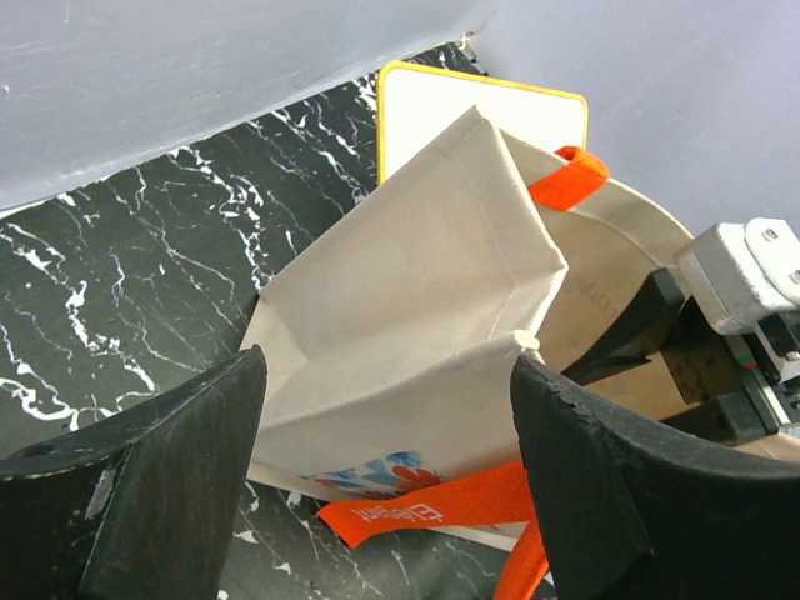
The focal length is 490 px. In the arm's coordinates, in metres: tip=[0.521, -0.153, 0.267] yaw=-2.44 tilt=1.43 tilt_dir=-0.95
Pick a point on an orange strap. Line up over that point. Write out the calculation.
Orange strap: at (565, 188)
Going straight down, the gripper lands at: (210, 492)
Error right in the image ≈ 0.112 m
Error up in the image ≈ 0.129 m
Image right, in the arm's axes = (cos(yaw), sin(yaw)) = (cos(-2.44), sin(-2.44)) = (-0.764, -0.645)
Image up, in the arm's axes = (-sin(yaw), cos(yaw)) = (0.645, -0.764)
Move = error right × image right + error up × image up = 0.112 × (-0.764, -0.645) + 0.129 × (0.645, -0.764) = (-0.002, -0.171) m
Goal = tip + move = (0.521, -0.153) + (-0.002, -0.171) = (0.519, -0.324) m
Distance to move = √((-0.002)² + (-0.171)²) = 0.171 m
Lined up to begin with (within 0.02 m)? 0.171 ≥ 0.02, so no
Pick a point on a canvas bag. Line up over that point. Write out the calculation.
Canvas bag: at (393, 330)
Going straight down, the gripper lands at: (210, 492)
Error right in the image ≈ 0.053 m
Error up in the image ≈ 0.065 m
Image right, in the arm's axes = (cos(yaw), sin(yaw)) = (cos(-2.44), sin(-2.44)) = (-0.764, -0.645)
Image up, in the arm's axes = (-sin(yaw), cos(yaw)) = (0.645, -0.764)
Move = error right × image right + error up × image up = 0.053 × (-0.764, -0.645) + 0.065 × (0.645, -0.764) = (0.001, -0.084) m
Goal = tip + move = (0.521, -0.153) + (0.001, -0.084) = (0.522, -0.237) m
Distance to move = √(0.001² + (-0.084)²) = 0.084 m
Lined up to begin with (within 0.02 m)? 0.084 ≥ 0.02, so no
